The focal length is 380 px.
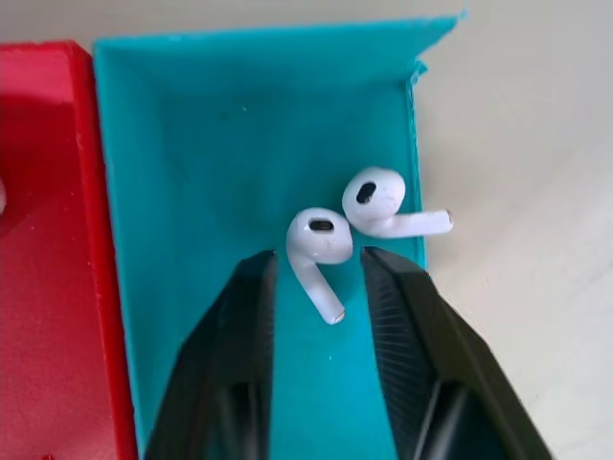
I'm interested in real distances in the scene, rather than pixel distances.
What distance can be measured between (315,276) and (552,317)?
0.303 feet

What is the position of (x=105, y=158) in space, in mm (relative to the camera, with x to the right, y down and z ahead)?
(-46, -16, 87)

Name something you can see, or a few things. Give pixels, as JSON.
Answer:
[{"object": "teal tray", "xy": [200, 152]}]

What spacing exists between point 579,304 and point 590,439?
2.08 inches

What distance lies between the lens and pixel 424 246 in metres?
0.12

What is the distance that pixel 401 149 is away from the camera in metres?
0.12

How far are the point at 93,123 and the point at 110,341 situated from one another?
52mm

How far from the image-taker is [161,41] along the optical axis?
0.08m

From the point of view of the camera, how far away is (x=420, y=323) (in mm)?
65

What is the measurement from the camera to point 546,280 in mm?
134

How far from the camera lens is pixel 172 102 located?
0.12 m

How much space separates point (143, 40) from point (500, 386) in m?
0.10

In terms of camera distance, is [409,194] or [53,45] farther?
[409,194]

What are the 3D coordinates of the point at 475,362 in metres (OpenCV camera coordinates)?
(0.029, 0.022, 0.063)

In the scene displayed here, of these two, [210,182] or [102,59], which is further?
[210,182]

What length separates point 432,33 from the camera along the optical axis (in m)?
0.09

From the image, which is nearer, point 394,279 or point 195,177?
point 394,279

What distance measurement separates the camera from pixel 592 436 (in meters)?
0.14
